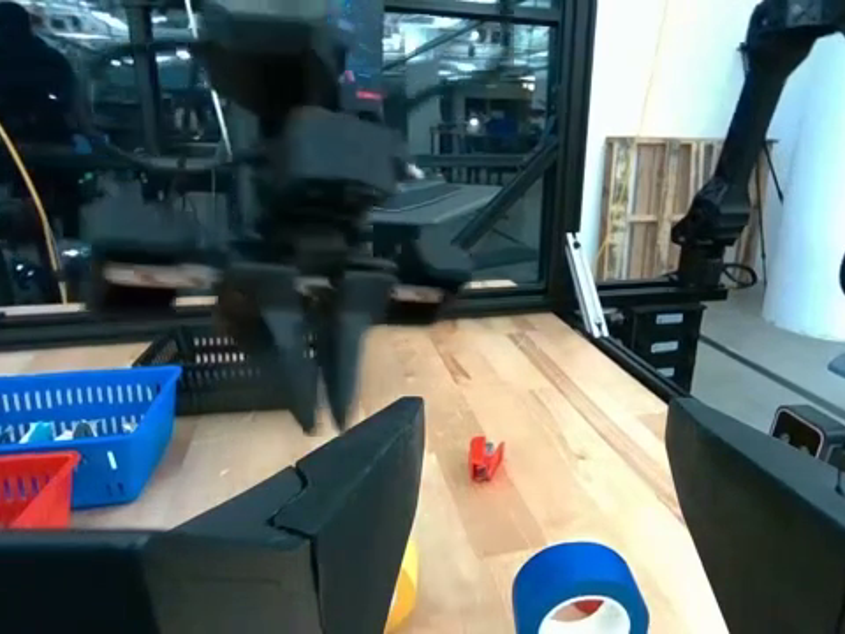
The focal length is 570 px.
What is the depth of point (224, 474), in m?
0.42
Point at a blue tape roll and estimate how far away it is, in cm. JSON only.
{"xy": [578, 571], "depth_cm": 26.4}
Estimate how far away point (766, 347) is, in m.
3.10
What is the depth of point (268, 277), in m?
0.26
